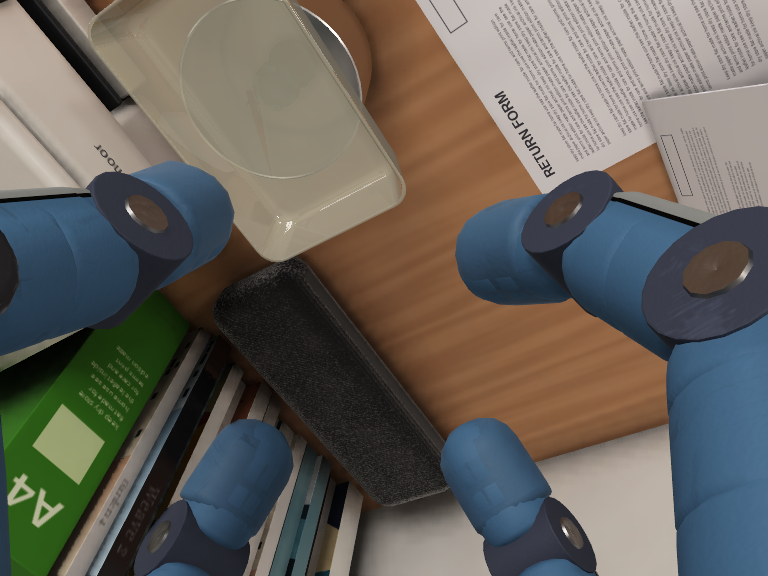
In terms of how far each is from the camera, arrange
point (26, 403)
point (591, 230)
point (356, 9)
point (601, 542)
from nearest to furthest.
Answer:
point (591, 230), point (356, 9), point (26, 403), point (601, 542)

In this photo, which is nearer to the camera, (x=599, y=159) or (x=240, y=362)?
(x=599, y=159)

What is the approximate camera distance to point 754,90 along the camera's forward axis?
43.7 cm

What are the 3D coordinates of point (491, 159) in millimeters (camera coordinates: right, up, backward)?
(84, 100, -540)

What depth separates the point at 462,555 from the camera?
0.692 meters

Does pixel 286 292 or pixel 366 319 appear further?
pixel 366 319

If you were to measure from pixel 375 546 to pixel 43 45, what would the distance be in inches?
22.96

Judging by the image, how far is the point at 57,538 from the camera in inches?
18.88

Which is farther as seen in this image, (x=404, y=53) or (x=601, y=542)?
(x=601, y=542)

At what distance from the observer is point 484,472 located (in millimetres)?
140

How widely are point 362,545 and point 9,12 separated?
61.2 cm

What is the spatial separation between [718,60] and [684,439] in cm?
49.2

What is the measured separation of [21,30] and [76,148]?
83mm

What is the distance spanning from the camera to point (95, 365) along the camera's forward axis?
1.848 ft

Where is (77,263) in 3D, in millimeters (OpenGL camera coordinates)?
(-36, 3, -81)

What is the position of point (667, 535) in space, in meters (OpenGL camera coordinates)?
(0.241, -0.210, -0.589)

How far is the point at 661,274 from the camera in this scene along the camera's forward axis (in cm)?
7.7

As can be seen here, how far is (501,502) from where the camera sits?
0.138 metres

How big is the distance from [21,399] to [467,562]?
0.431 meters

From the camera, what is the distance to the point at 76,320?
8.3 cm

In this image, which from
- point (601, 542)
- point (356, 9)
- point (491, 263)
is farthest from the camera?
point (601, 542)

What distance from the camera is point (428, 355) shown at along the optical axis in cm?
66.5

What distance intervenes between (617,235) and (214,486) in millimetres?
92
